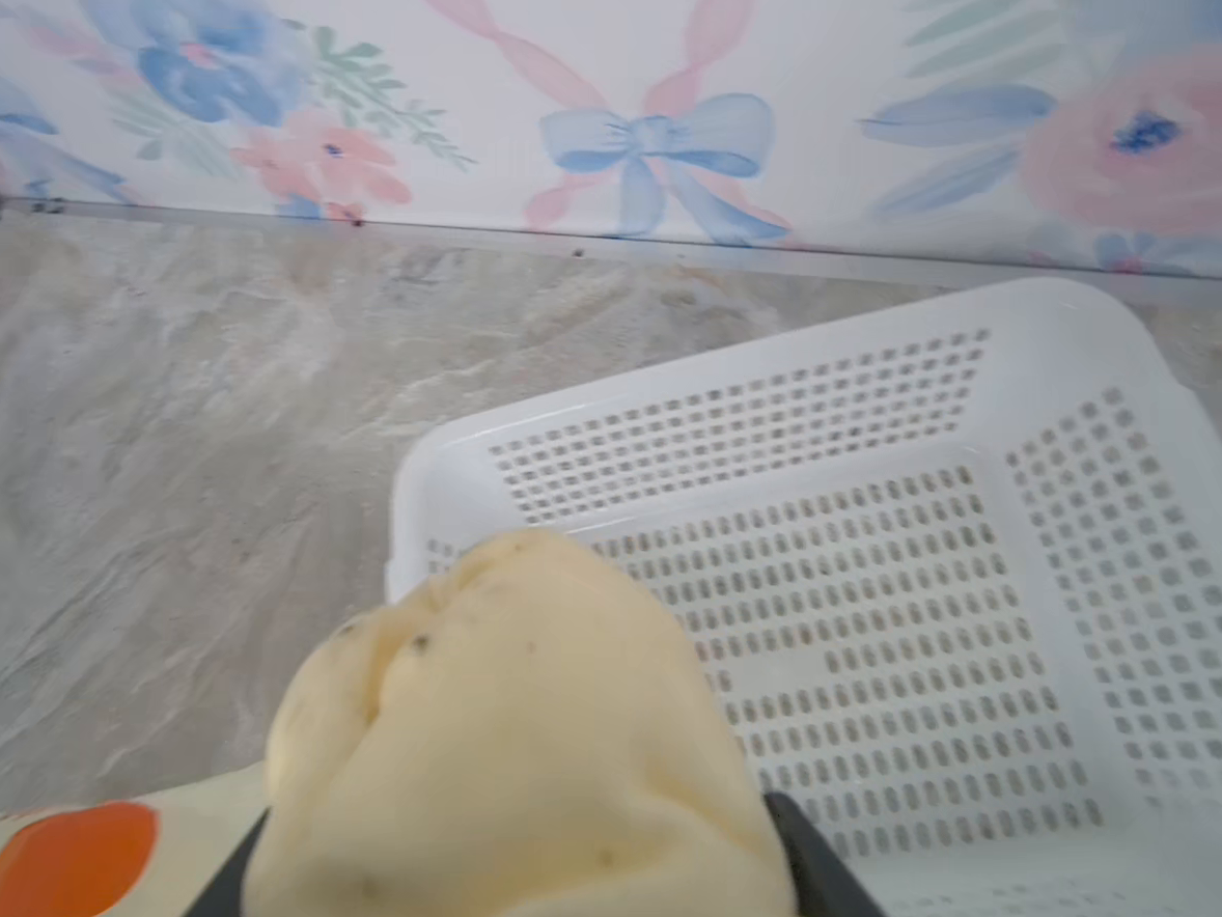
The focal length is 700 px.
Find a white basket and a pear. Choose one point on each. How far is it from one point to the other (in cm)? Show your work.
White basket: at (730, 388), depth ≈ 35.7 cm
Pear: at (515, 782), depth ≈ 6.9 cm
Gap across the image ≈ 11.0 cm
Depth gap = 35.7 − 6.9 = 28.8 cm
Straight-line distance = √(gap across the image² + depth gap²) = √(11.0² + 28.8²) = 30.8 cm
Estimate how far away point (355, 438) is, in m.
0.50
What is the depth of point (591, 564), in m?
0.09
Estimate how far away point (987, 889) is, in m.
0.30
